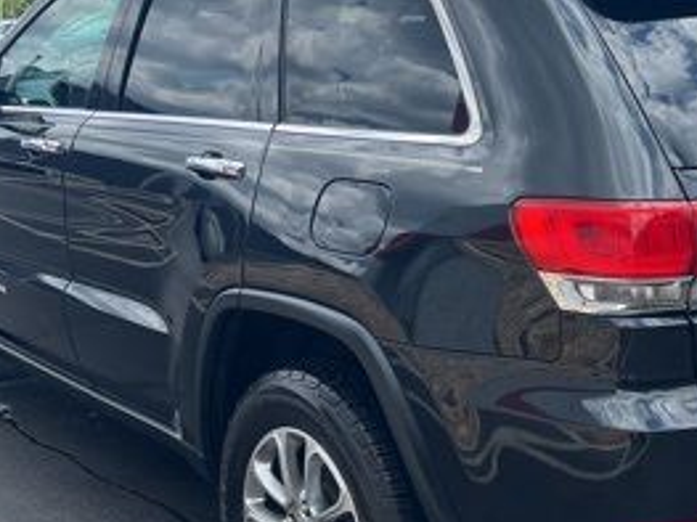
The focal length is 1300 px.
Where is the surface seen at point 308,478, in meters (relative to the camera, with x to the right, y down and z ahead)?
(-0.09, 0.52, 3.11)

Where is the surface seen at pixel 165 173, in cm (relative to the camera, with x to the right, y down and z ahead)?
(-49, -24, 354)

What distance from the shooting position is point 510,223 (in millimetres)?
2542

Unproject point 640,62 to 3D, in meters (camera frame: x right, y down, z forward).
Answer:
(0.60, -0.41, 2.62)

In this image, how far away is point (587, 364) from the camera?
244cm

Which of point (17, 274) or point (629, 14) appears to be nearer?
point (629, 14)

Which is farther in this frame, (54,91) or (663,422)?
(54,91)

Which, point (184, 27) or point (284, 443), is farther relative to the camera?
point (184, 27)

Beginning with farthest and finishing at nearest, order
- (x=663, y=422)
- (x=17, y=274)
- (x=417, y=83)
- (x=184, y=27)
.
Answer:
(x=17, y=274) → (x=184, y=27) → (x=417, y=83) → (x=663, y=422)

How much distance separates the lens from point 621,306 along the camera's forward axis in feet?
7.93

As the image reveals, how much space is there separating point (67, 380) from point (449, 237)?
1.98 m

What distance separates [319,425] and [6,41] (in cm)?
240

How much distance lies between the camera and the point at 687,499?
7.94 ft

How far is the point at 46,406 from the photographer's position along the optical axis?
210 inches

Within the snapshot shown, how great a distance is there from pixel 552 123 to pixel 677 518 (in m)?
0.80

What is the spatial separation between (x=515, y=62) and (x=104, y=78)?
1.73 m

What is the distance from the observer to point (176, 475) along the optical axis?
15.0ft

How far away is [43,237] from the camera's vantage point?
423cm

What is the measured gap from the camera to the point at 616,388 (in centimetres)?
243

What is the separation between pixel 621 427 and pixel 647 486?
4.9 inches

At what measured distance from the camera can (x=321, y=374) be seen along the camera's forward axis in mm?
3078

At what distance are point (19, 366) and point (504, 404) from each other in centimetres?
252

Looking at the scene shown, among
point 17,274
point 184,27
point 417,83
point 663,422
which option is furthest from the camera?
point 17,274
